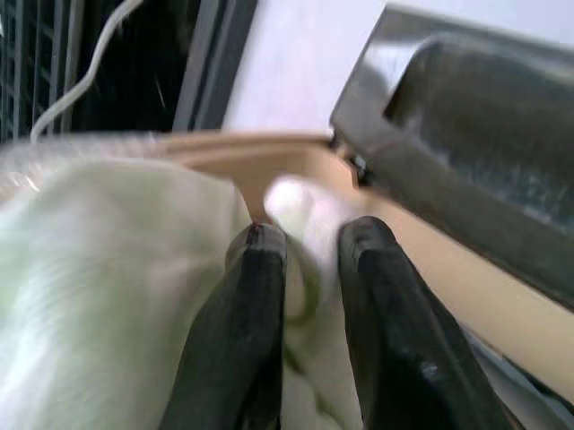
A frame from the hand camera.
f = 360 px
Prompt: Tell me the distance between the point at (308, 270) and the point at (336, 283). Give it in cm.
Response: around 0.8 centimetres

Prompt: Tell me the distance between the point at (239, 219) and the point at (207, 82). Give it in cm.
Response: around 73.2 centimetres

Prompt: Tell me the distance between the point at (341, 248) and the point at (192, 254). Give it in cm.
Response: around 3.8 centimetres

Prompt: What's nearer the camera in this picture, the point at (227, 54) or the point at (192, 254)?
Response: the point at (192, 254)

Prompt: Of the point at (239, 219) and the point at (336, 283), which sits deeper in the scene?
Response: the point at (239, 219)

